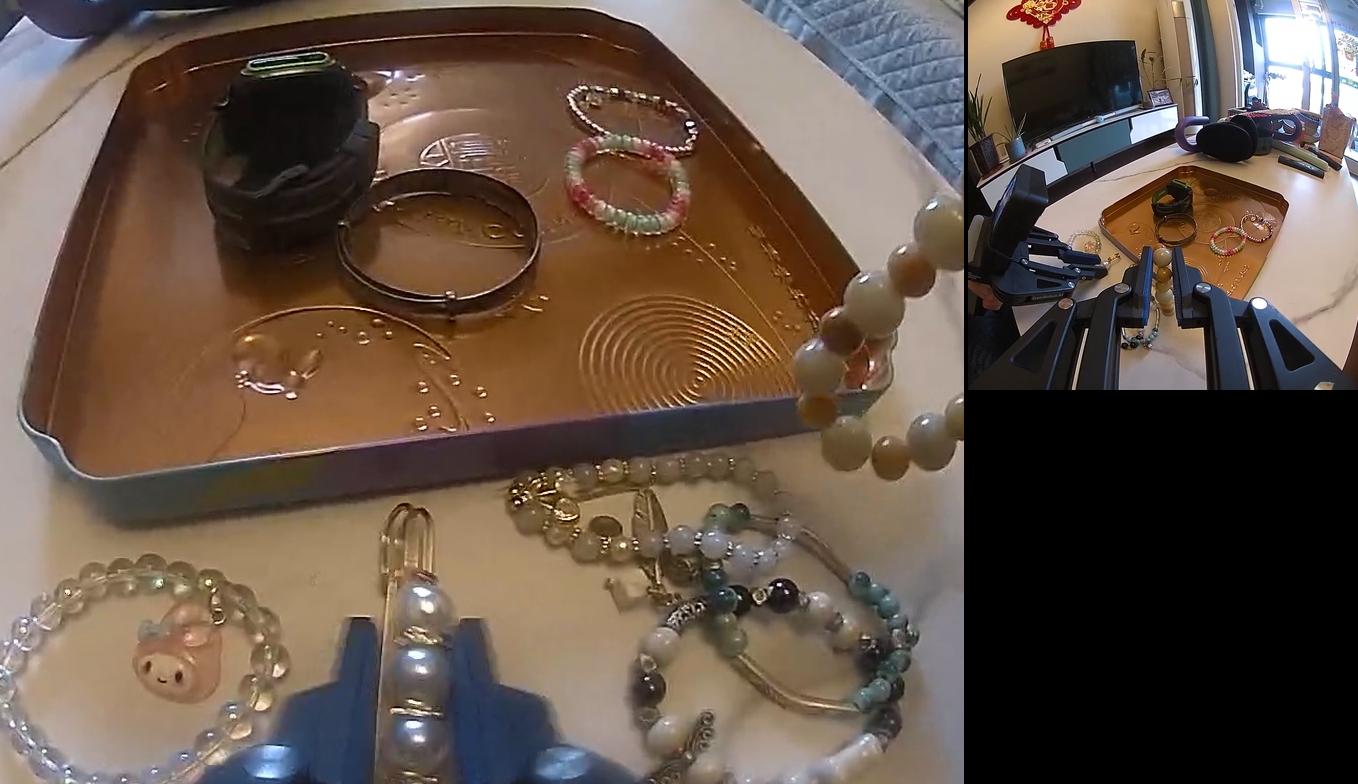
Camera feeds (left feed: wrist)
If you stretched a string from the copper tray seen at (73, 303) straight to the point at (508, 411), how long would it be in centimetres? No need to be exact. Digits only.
13
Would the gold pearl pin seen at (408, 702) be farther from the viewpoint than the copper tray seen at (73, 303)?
nope
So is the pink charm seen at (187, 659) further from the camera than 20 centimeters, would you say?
nope
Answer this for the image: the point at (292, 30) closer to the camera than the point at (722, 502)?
nope
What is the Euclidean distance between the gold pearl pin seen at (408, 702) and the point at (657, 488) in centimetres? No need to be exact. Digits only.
8
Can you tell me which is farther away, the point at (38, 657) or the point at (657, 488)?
point at (657, 488)
